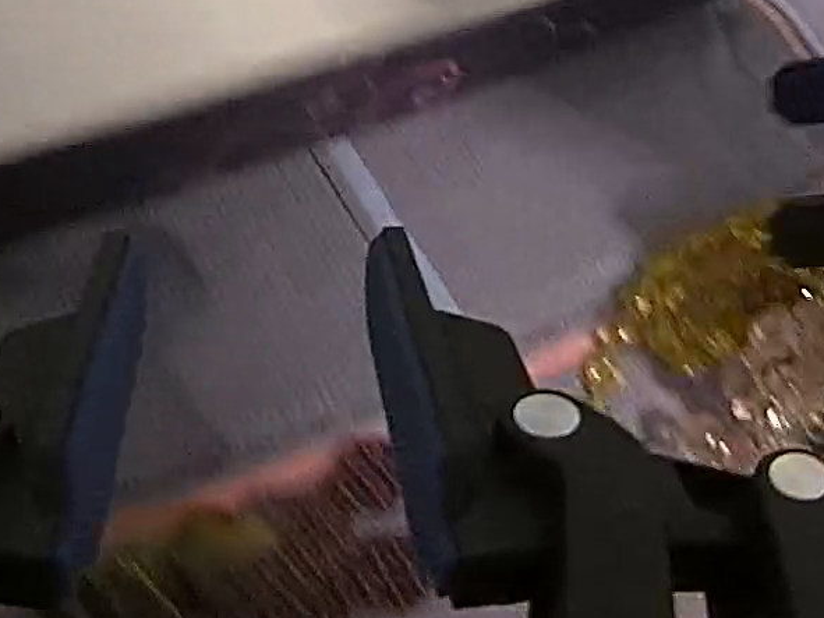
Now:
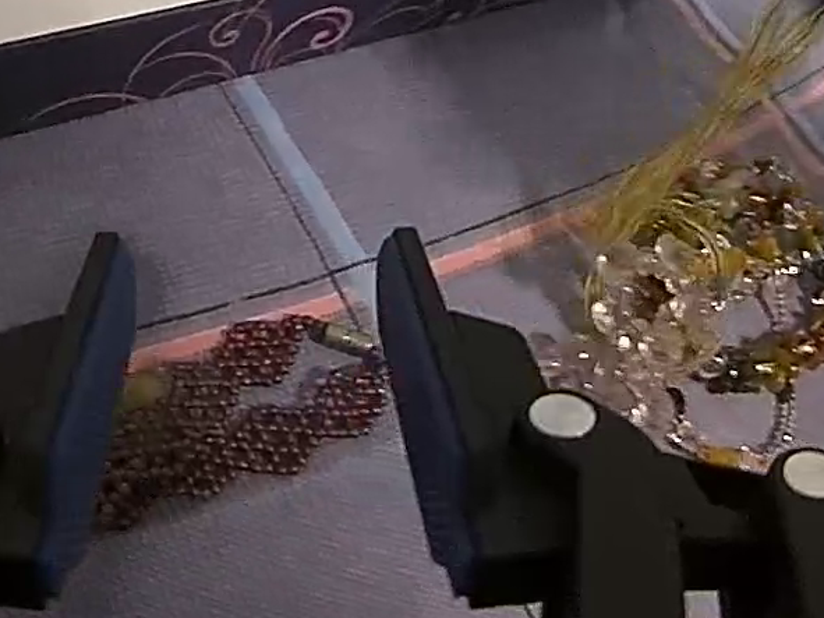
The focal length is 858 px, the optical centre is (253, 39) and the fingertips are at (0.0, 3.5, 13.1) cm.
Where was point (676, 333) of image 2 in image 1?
[789, 400]
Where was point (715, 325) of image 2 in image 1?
out of view
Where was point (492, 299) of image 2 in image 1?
[609, 384]
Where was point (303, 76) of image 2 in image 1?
[399, 135]
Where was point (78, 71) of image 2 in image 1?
[151, 155]
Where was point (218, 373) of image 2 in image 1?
[329, 502]
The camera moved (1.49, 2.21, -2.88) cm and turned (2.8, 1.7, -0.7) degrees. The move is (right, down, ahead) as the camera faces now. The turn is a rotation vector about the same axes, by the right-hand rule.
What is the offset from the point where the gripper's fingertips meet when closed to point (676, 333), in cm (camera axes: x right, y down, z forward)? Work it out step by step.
Same point in image 1: (789, 400)
Lens distortion: too large to triangulate
Estimated depth ≈ 18.3 cm
Right of the camera ≈ 10.4 cm
Down from the camera ≈ 7.2 cm
Offset = (right, down, depth) − fingertips = (10.4, 7.2, 18.3) − (0.0, 3.5, 13.1) = (10.4, 3.7, 5.2) cm
Between the fingers? no
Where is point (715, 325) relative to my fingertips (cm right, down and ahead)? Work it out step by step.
Same point in image 1: out of view, so can't triangulate
Estimated depth ≈ 18.5 cm
Right of the camera ≈ 11.7 cm
Down from the camera ≈ 7.2 cm
Offset = (right, down, depth) − fingertips = (11.7, 7.2, 18.5) − (0.0, 3.5, 13.1) = (11.7, 3.7, 5.4) cm
Between the fingers? no
